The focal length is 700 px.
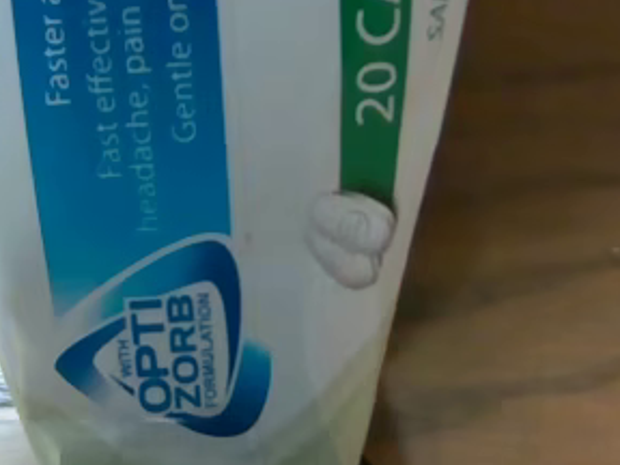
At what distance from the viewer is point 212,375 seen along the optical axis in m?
0.062

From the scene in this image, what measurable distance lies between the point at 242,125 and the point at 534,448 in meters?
0.082

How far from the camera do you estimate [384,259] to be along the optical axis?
63 millimetres

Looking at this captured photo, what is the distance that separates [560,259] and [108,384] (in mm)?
66

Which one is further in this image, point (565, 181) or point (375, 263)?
point (565, 181)

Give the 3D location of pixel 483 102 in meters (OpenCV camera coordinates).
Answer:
(0.021, -0.016, 0.090)

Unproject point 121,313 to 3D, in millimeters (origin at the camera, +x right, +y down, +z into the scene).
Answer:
(-16, 7, 59)

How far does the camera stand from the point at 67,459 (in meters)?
0.063

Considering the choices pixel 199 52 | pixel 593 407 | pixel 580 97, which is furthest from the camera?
pixel 593 407

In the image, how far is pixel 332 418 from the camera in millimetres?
66

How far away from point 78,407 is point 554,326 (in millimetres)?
70

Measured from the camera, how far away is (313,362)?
0.210 ft

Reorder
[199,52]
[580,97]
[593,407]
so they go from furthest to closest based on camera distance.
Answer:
[593,407] → [580,97] → [199,52]

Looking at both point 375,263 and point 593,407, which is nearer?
point 375,263

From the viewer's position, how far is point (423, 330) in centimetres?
10.4

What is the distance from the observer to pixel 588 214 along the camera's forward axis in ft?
0.319

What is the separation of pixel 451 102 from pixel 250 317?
0.142ft

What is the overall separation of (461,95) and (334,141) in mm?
36

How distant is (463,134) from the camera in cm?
9.2

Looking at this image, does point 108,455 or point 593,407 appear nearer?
point 108,455

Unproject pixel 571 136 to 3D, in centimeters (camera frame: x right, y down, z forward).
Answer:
(3.2, -1.2, 9.3)

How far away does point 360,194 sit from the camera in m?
0.061
